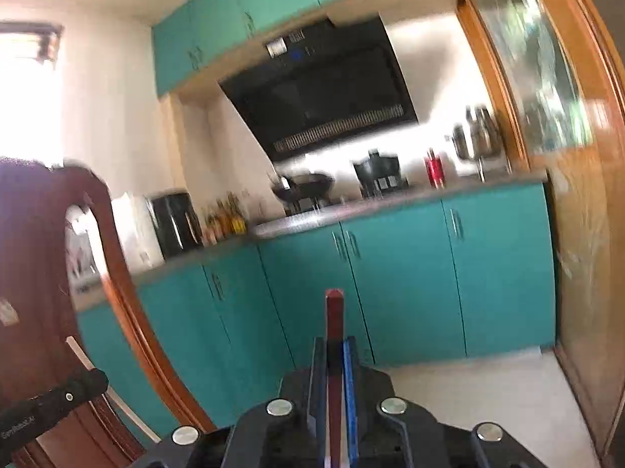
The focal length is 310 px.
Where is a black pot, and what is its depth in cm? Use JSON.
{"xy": [306, 185], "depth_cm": 141.8}
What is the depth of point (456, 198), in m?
1.086
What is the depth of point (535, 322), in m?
1.112
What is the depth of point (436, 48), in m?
1.360
